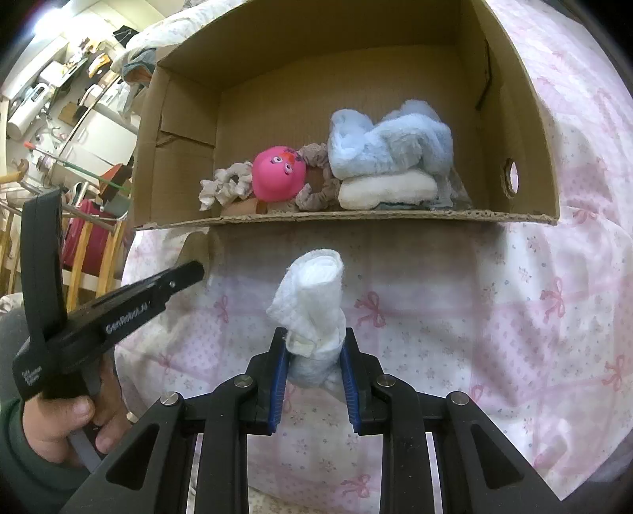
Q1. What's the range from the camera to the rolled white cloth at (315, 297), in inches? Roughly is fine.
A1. The rolled white cloth at (315, 297) sits about 4 in away.

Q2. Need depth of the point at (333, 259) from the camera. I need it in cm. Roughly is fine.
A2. 10 cm.

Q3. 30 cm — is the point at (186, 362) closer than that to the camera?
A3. Yes.

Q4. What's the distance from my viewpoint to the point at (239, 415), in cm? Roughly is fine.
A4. Maybe 6 cm.

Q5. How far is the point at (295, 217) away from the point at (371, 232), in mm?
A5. Estimated: 72 mm.

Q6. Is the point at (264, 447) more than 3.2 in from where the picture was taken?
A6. Yes.

